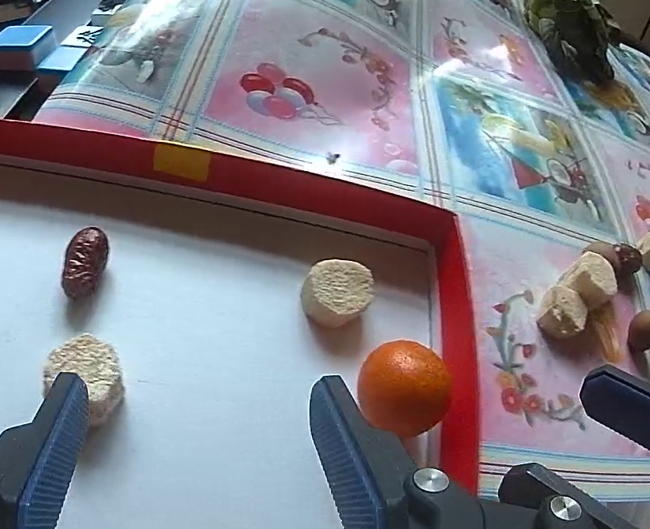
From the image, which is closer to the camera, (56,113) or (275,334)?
(275,334)

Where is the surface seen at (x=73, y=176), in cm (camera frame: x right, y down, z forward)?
(-11.6, -4.3, 20.4)

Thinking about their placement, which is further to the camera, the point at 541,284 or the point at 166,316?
the point at 541,284

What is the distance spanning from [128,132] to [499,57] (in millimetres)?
338

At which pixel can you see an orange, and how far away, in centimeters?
(406, 399), 15.8 centimeters

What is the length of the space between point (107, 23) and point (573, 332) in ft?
1.081

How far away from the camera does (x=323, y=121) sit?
281mm

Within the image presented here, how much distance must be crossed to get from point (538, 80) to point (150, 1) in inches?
13.06

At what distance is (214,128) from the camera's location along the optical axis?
250 millimetres

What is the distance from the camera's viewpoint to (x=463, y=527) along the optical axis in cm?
7.2

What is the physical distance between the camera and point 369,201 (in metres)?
0.212

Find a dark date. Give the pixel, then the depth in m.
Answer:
[86, 262], 0.165 m

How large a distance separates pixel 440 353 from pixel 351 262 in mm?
53

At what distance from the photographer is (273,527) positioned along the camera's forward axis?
144mm

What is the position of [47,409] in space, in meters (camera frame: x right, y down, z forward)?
(-0.058, 0.032, 0.088)

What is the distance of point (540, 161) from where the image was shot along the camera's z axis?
0.312 meters

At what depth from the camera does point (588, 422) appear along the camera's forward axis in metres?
0.205

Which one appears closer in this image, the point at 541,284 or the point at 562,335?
the point at 562,335

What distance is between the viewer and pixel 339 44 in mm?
309
